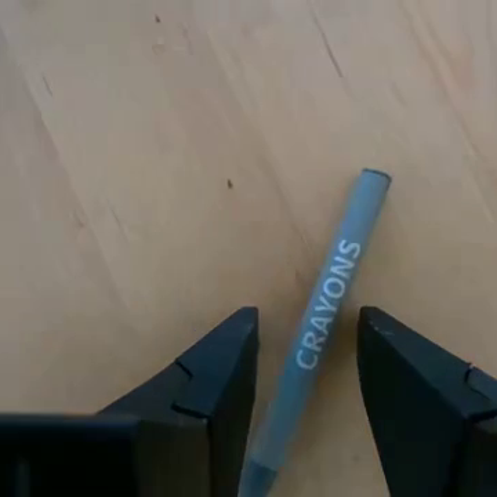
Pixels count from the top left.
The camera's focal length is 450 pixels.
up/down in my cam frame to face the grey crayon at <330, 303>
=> up
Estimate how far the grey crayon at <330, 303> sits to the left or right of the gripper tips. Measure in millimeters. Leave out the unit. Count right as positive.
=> +4
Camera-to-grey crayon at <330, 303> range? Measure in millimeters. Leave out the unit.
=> 98
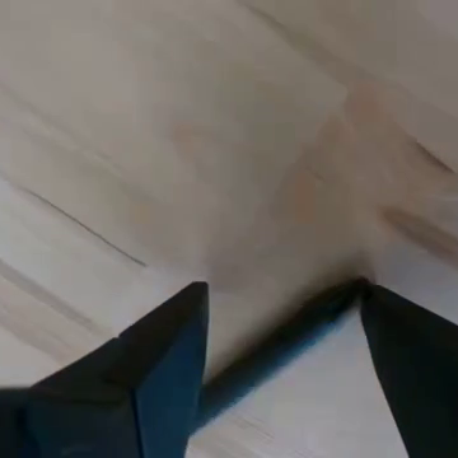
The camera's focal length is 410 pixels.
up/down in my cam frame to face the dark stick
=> down
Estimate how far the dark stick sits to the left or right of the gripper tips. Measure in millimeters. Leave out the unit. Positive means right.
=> -4
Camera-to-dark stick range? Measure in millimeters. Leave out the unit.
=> 119
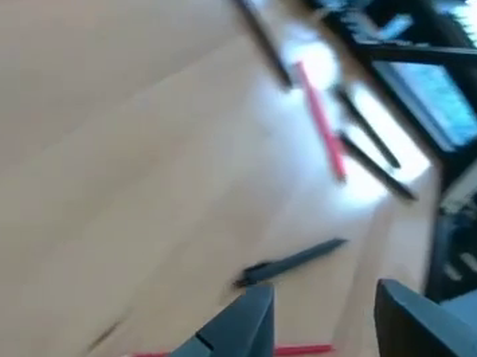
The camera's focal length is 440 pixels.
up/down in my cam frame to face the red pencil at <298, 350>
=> down
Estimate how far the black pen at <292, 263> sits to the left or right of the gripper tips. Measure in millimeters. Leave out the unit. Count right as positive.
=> -3
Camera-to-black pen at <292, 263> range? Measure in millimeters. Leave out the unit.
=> 346
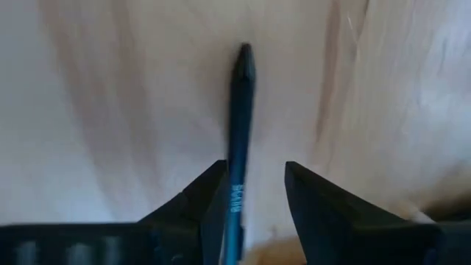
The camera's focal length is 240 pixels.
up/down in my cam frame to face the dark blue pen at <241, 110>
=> up
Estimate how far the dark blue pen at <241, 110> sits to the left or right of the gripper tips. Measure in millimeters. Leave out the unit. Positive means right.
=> -8
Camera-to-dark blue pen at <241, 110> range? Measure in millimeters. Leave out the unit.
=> 107
